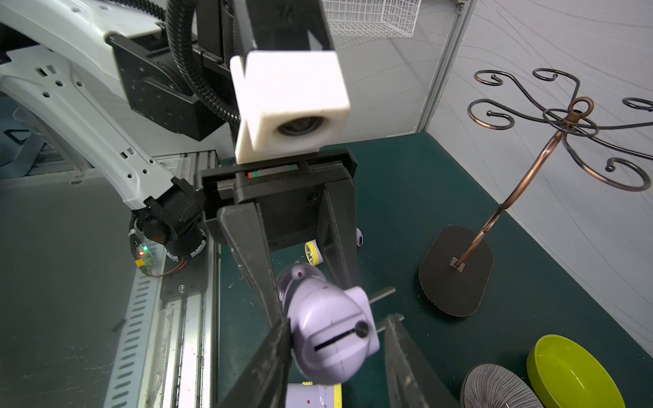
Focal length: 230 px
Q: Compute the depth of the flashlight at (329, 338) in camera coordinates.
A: Roughly 9.7 centimeters.
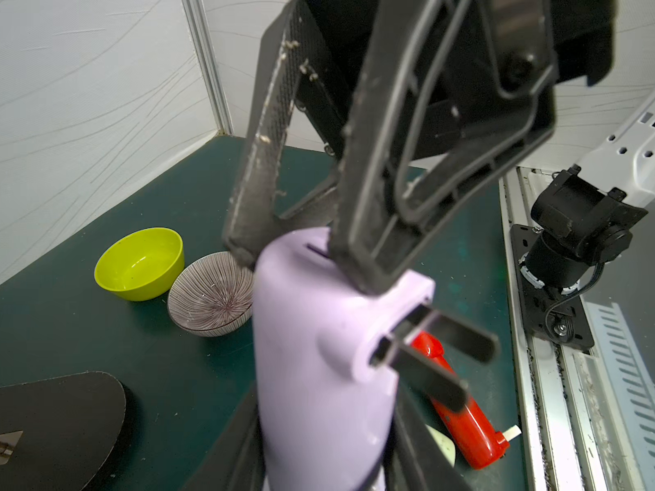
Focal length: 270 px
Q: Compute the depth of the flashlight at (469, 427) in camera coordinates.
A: Roughly 25.6 centimeters.
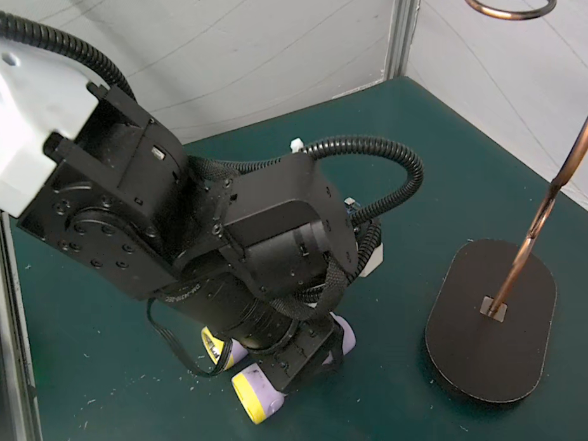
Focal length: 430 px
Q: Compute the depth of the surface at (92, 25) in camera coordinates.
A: Roughly 57.2 centimeters.
